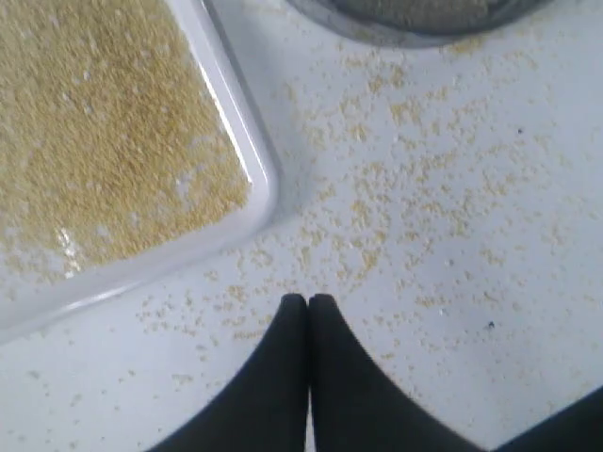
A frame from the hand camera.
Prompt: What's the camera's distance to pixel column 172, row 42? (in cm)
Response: around 25.1 cm

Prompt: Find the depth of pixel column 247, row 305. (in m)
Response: around 0.269 m

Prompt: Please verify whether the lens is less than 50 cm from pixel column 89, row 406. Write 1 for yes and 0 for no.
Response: 1

